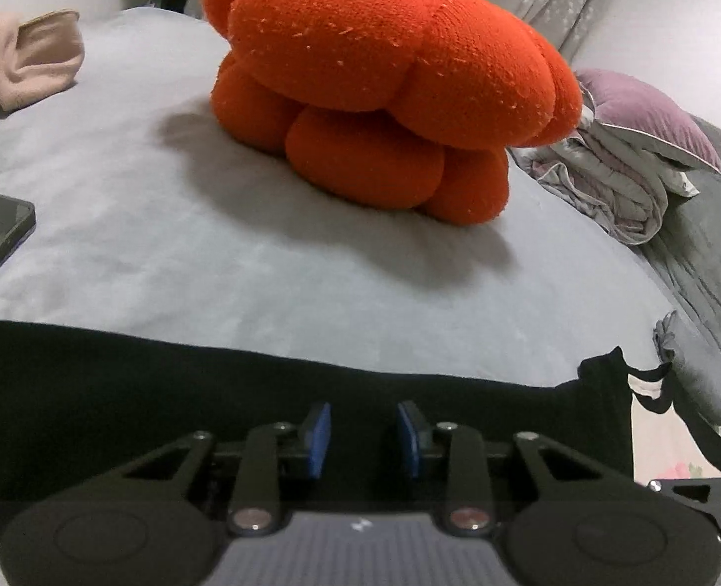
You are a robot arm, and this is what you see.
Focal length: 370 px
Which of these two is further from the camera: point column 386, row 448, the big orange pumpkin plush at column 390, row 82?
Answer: Probably the big orange pumpkin plush at column 390, row 82.
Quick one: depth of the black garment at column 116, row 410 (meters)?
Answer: I'd estimate 0.107 m.
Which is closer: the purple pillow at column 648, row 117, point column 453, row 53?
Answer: Closer: point column 453, row 53
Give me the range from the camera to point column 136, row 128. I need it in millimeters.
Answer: Approximately 259 mm.
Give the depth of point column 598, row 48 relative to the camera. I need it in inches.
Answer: I'd estimate 57.6 in.
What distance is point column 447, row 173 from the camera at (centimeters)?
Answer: 30.4 cm from the camera.
